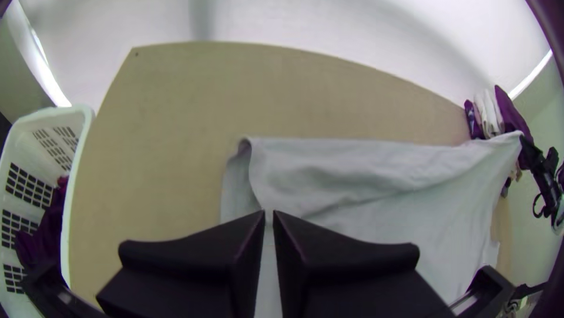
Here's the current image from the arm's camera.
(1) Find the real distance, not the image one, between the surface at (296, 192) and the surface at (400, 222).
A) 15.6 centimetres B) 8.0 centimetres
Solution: A
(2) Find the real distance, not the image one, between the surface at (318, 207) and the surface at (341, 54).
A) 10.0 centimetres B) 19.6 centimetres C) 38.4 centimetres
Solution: C
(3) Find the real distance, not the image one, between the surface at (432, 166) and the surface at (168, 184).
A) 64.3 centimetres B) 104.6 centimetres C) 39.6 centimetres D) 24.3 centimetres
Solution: C
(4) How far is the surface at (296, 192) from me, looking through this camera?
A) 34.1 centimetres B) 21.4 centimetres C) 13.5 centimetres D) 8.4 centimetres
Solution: B
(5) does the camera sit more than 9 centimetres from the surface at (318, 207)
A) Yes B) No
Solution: A
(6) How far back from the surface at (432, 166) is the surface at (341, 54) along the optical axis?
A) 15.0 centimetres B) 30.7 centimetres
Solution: A
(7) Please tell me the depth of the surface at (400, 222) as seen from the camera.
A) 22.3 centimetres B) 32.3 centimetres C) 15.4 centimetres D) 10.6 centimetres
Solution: A
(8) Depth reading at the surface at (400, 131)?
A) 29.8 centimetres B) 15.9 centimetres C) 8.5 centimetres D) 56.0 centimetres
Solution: A
